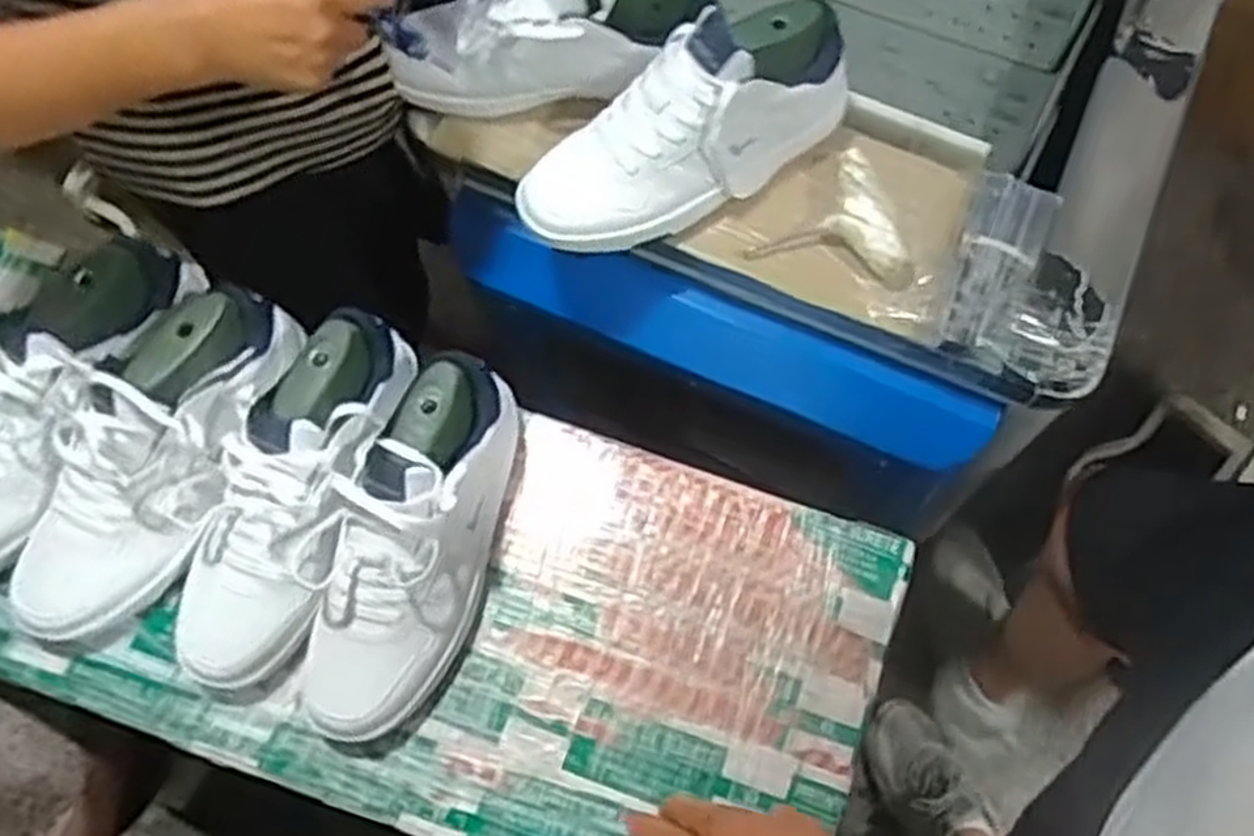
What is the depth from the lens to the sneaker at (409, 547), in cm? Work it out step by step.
Edge pixels: (451, 352), (365, 745)
True size across the view: about 28.2 cm
Apparent size = sqrt((451 - 365)^2 + (745 - 352)^2) = 402 px
Focal length: about 990 px
Distance from the camera = focal length * true size / apparent size = 990 * 28.2 / 402 = 69.4 cm
